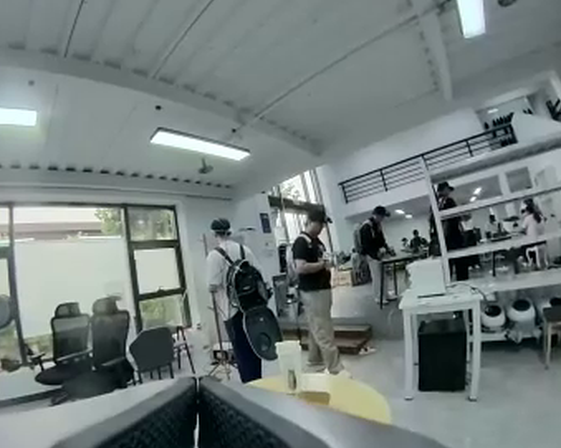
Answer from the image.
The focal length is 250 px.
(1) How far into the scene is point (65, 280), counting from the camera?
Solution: I'd say 239.0 cm.
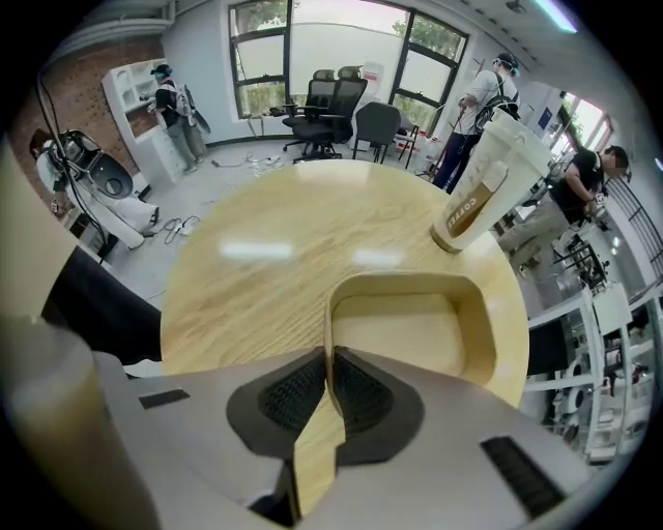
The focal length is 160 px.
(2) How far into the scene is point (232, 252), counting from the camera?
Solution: I'd say 17.4 cm.
